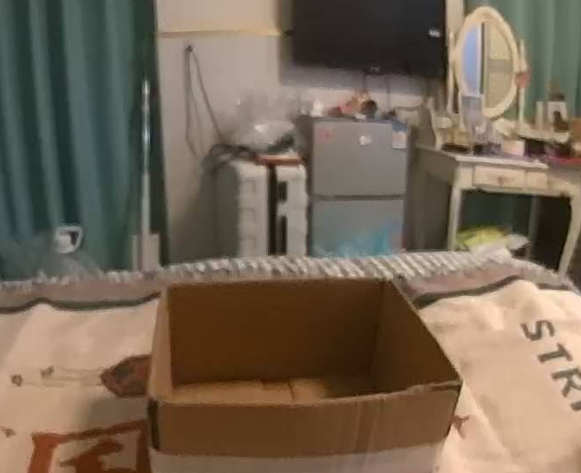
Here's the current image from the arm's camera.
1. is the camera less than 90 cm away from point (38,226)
no
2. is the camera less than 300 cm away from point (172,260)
yes
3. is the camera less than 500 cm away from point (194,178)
yes
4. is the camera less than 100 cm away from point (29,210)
no
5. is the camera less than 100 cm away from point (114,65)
no
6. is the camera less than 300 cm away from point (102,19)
yes
